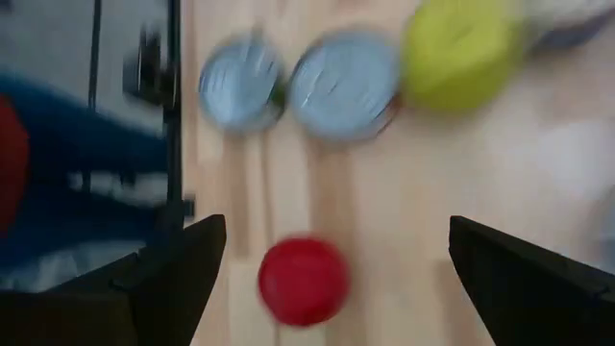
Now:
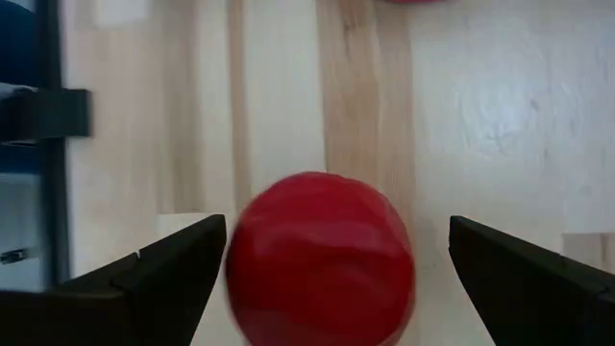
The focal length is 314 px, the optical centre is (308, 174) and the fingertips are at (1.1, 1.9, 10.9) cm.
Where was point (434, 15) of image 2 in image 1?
[362, 150]
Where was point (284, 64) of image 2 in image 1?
[289, 178]
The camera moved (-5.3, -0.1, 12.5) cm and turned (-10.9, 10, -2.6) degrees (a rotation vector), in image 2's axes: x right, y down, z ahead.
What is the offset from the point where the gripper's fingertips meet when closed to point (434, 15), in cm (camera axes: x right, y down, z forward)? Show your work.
In image 1: (362, 150)
Lens distortion: small
Corrected for the turn = (362, 150) rotated by (10.9, -10, 2.6) degrees = (310, 90)
Shift in x = 310 - 434 = -124 px
Pixels from centre = 310 - 308 = 2 px
Depth = (focal length · move right - pixels from centre · move ahead) / shift = (314 · (-5.3) - 2 · 12.5) / (-124) = (-1664.2 - 25) / (-124) = -1689.2 / (-124) = 13.6 cm
Right of the camera = (x - centre x) · depth / focal length = (434 - 308) · 13.6 / 314 = 5.5 cm
Down from the camera = (y - centre y) · depth / focal length = (15 - 174) · 13.6 / 314 = -6.9 cm
Offset = (right, down, depth) - fingertips = (5.5, -6.9, 13.6) - (1.1, 1.9, 10.9) = (4.4, -8.8, 2.7) cm
Between the fingers? no
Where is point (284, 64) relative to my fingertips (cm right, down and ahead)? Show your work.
In image 1: (289, 178)
Lens distortion: small
Corrected for the turn = (289, 178) rotated by (10.9, -10, 2.6) degrees = (233, 115)
Shift in x = 233 - 284 = -51 px
Pixels from centre = 233 - 308 = -75 px
Depth = (focal length · move right - pixels from centre · move ahead) / shift = (314 · (-5.3) - (-75) · 12.5) / (-51) = (-1664.2 - (-937.5)) / (-51) = -726.7 / (-51) = 14.2 cm
Right of the camera = (x - centre x) · depth / focal length = (284 - 308) · 14.2 / 314 = -1.1 cm
Down from the camera = (y - centre y) · depth / focal length = (64 - 174) · 14.2 / 314 = -5.0 cm
Offset = (right, down, depth) - fingertips = (-1.1, -5.0, 14.2) - (1.1, 1.9, 10.9) = (-2.2, -6.9, 3.3) cm
Between the fingers? no
